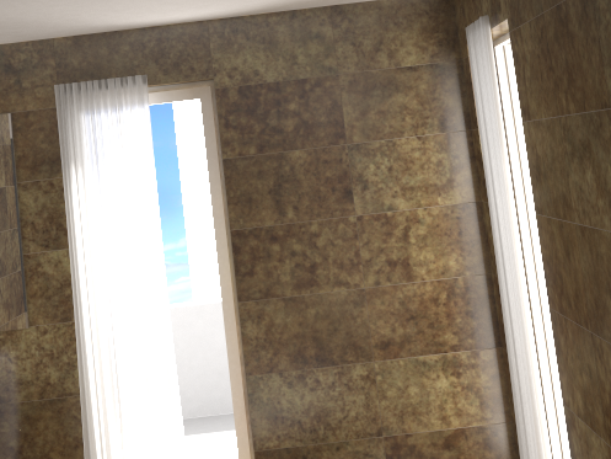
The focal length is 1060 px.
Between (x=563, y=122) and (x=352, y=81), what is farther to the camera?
(x=352, y=81)

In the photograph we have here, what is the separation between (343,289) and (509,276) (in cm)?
101

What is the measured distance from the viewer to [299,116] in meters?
5.39

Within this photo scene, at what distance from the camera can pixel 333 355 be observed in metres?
5.47

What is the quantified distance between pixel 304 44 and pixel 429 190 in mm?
966

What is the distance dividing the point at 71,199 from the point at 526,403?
236 cm

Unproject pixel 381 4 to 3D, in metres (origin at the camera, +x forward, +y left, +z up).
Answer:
(5.36, -0.39, 1.14)

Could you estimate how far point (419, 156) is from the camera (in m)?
5.41

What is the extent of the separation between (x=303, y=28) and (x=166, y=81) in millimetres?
750

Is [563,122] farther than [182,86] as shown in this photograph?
No

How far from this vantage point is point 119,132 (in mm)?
5384

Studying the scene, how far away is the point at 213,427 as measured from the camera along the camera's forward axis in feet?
25.4

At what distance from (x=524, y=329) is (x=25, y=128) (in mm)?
2626

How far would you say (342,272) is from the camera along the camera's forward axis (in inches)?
214

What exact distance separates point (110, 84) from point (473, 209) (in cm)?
194

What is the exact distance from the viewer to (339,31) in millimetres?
5365

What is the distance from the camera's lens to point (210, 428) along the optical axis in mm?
7709

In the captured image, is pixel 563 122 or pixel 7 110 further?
pixel 7 110

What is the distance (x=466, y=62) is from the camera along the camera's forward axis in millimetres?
5254

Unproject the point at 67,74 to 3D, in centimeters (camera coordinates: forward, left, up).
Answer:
(537, 122, 78)

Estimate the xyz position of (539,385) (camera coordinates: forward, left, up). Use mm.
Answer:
(4573, -950, -616)
